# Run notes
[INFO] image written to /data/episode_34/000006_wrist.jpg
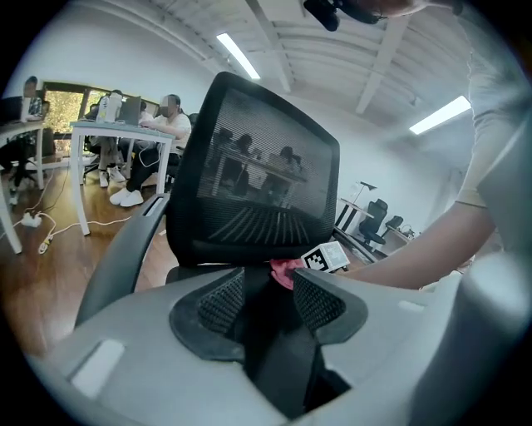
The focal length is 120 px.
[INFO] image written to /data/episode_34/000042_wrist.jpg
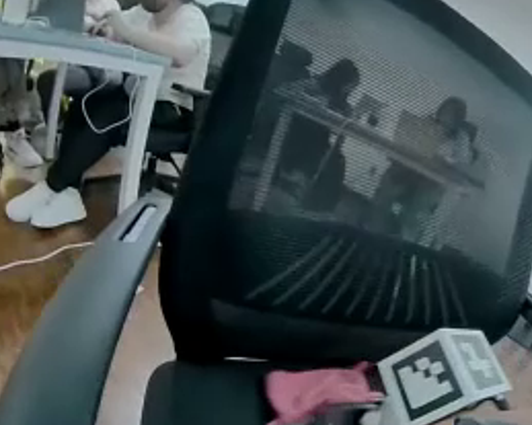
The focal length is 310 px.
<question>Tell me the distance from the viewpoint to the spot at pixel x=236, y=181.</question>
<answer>about 0.30 metres</answer>
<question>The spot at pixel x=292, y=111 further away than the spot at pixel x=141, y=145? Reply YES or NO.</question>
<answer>NO</answer>
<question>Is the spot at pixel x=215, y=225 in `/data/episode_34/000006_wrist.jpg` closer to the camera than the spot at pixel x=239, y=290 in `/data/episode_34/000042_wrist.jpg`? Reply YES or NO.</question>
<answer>YES</answer>
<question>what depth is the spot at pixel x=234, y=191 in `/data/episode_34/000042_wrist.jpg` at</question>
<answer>about 0.30 metres</answer>
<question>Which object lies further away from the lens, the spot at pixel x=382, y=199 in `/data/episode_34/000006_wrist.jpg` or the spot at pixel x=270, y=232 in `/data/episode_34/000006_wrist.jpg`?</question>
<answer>the spot at pixel x=382, y=199 in `/data/episode_34/000006_wrist.jpg`</answer>
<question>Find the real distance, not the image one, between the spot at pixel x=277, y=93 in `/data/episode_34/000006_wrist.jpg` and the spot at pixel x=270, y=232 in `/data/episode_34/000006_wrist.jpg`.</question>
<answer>about 3.58 metres</answer>
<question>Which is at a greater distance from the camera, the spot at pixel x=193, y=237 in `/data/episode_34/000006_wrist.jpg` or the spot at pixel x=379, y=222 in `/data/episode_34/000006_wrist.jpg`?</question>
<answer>the spot at pixel x=379, y=222 in `/data/episode_34/000006_wrist.jpg`</answer>
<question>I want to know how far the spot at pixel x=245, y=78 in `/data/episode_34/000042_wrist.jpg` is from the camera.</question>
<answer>about 0.30 metres</answer>
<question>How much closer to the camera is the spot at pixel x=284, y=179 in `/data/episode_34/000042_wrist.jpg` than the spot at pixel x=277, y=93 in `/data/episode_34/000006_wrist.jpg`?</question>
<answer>2.10 metres</answer>
